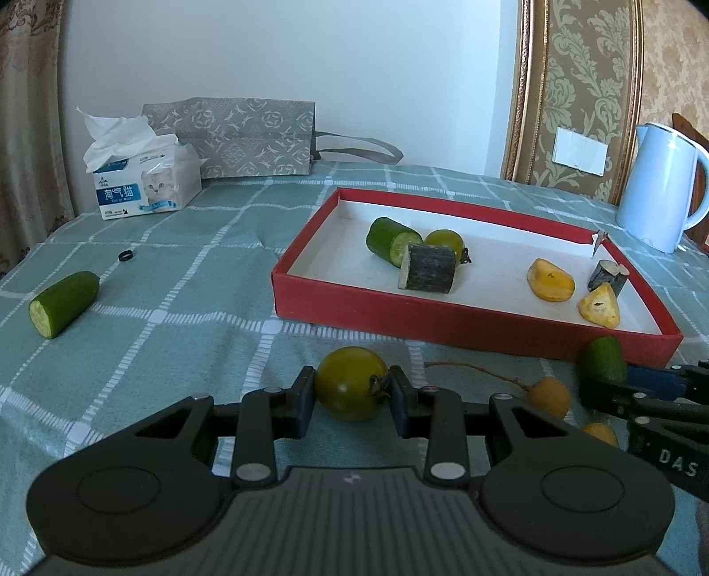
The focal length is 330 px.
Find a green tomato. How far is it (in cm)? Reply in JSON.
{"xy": [350, 383], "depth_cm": 12.8}
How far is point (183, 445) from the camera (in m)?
0.066
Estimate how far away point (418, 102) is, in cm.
66.2
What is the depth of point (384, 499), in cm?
5.4
